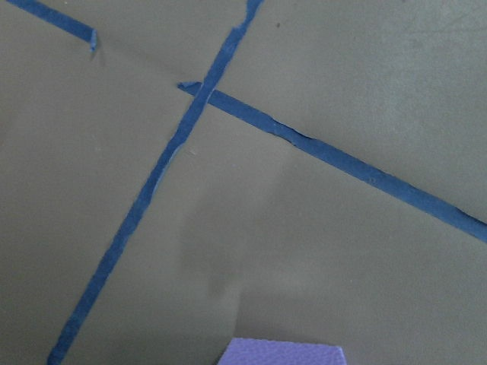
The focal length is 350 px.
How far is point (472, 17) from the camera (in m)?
0.20
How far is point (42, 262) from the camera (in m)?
0.23
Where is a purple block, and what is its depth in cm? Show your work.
Position in the image: (244, 351)
Opposite edges: (225, 351), (342, 351)
Size in pixels = 342 - 225 = 117 px
True size ~ 6.4 cm
Distance = focal length * true size / size in pixels = 350 * 6.4 / 117 = 19.1 cm
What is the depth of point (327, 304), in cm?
19.7
